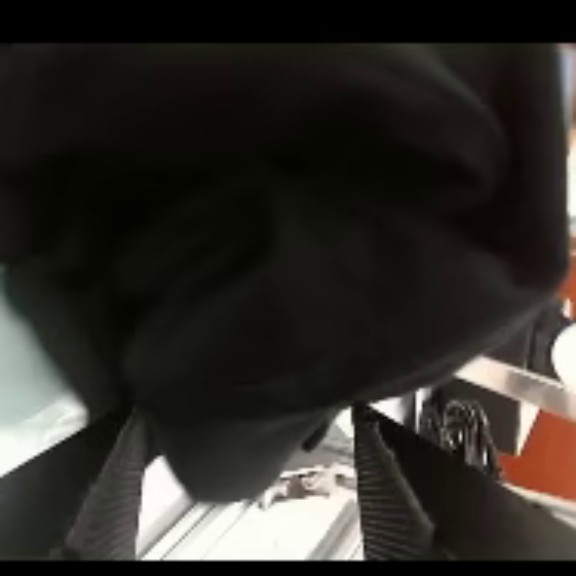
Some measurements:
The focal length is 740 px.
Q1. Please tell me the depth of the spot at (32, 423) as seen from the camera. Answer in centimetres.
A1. The spot at (32, 423) sits about 22.6 cm away.

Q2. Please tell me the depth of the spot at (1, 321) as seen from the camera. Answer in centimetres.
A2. The spot at (1, 321) sits about 21.0 cm away.

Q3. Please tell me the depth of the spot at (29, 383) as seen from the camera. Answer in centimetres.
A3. The spot at (29, 383) sits about 22.2 cm away.

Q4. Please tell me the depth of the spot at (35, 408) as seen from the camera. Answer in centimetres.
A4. The spot at (35, 408) sits about 22.6 cm away.

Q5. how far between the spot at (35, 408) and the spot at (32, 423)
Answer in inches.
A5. It's about 0.2 in.

